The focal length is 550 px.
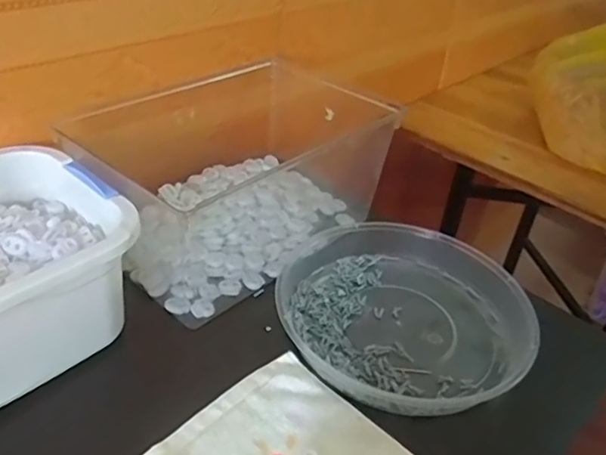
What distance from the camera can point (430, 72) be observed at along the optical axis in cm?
111.5

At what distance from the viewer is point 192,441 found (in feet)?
1.35

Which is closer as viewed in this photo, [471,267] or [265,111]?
[471,267]

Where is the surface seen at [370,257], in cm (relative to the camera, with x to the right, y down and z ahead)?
(7.5, 3.3, 61.3)

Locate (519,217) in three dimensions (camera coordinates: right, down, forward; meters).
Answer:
(0.628, -0.030, 1.609)

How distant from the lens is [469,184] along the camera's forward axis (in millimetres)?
1131

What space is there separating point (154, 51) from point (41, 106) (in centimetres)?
12.8

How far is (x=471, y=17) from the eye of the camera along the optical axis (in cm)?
125.9

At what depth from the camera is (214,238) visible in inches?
23.40

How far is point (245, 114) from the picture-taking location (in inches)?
28.69

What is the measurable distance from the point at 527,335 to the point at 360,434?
18.8cm

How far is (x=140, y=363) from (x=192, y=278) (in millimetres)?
97

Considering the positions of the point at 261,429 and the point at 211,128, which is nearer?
the point at 261,429

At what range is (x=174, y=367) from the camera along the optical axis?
0.50 metres

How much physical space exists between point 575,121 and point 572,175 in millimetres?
89

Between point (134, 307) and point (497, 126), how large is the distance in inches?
30.83

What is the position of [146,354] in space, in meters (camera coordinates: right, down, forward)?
(-0.140, 0.114, 0.497)

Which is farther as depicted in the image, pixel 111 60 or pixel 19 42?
pixel 111 60

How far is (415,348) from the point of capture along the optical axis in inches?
20.22

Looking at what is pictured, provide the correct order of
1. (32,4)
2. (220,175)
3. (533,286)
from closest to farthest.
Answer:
1. (32,4)
2. (220,175)
3. (533,286)

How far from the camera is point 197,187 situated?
64.7cm

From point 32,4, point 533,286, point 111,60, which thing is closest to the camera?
point 32,4

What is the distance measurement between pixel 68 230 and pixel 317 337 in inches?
9.34
